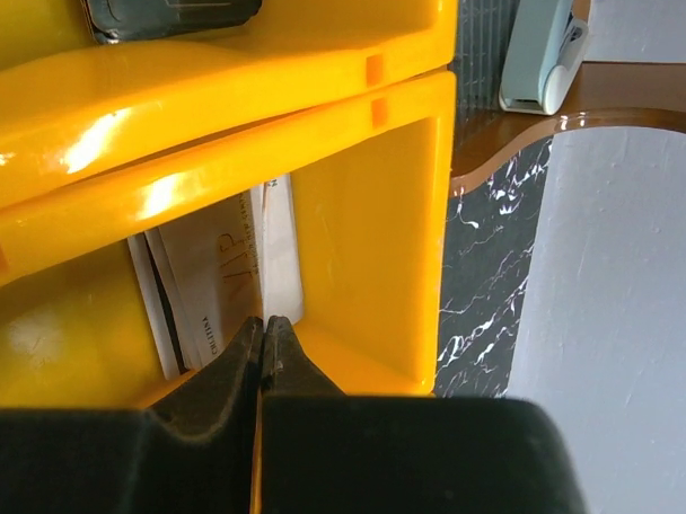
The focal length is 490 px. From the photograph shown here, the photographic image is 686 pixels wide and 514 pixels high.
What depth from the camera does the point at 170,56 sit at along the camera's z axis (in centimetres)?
10.2

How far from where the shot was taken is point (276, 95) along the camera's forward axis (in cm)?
9.5

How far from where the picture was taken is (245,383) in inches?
3.47

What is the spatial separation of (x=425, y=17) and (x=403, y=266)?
0.247 feet

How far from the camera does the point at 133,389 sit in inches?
6.90

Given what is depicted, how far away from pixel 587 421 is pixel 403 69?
1.703 feet

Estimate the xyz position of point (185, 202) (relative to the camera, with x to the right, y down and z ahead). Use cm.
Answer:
(-2.8, -1.0, 8.4)

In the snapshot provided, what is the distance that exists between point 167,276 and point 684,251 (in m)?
0.421

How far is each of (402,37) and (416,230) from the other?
59 millimetres

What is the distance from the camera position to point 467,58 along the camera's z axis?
0.879 feet

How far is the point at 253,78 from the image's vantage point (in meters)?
0.089

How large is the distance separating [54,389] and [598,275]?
459 mm

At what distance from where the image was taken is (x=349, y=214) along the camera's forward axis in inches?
6.85

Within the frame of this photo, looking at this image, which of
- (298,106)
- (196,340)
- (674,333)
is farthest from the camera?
(674,333)

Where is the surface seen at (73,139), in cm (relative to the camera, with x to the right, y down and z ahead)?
(-3.9, -1.7, 6.7)

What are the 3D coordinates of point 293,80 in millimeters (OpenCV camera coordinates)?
(-10, -35, 97)

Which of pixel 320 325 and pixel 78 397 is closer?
pixel 78 397

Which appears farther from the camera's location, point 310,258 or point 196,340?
point 310,258

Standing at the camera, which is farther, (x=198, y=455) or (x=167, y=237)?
(x=167, y=237)

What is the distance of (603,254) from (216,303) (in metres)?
0.399

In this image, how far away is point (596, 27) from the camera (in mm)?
398

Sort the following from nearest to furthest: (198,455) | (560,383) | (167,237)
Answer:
(198,455) → (167,237) → (560,383)

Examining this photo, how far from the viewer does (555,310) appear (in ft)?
1.674
